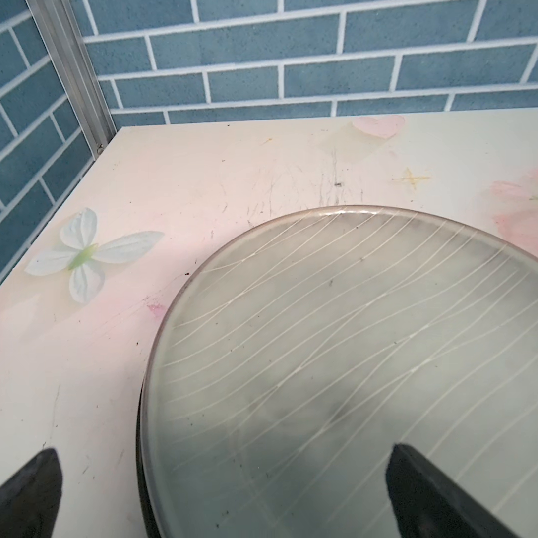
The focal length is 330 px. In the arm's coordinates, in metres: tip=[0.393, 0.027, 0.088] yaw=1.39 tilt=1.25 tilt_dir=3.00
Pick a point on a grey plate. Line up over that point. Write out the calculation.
Grey plate: pixel (362, 330)
Going straight down, the gripper lands at: (235, 505)
Error right in the image ~ 0.069 m
Error up in the image ~ 0.068 m
Image right, in the arm's axes = (cos(yaw), sin(yaw)) = (cos(1.39), sin(1.39)) = (0.180, 0.984)
Image up, in the arm's axes = (-sin(yaw), cos(yaw)) = (-0.984, 0.180)
Move = error right * image right + error up * image up = 0.069 * (0.180, 0.984) + 0.068 * (-0.984, 0.180) = (-0.054, 0.080) m
Target = tip + move = (0.393, 0.027) + (-0.054, 0.080) = (0.339, 0.107) m
Distance to move = sqrt((-0.054)**2 + 0.080**2) = 0.097 m
Already lined up (within 0.02 m)? 0.097 >= 0.02, so no
